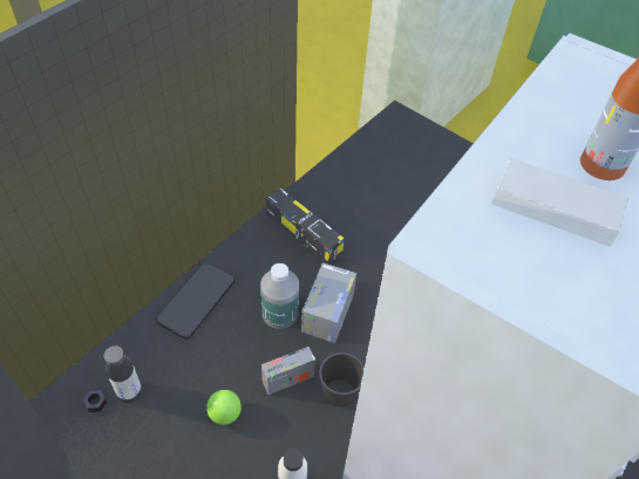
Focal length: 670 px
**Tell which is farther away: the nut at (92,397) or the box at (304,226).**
box

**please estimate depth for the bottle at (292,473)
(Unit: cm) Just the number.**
98.5

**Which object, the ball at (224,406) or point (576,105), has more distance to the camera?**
ball at (224,406)

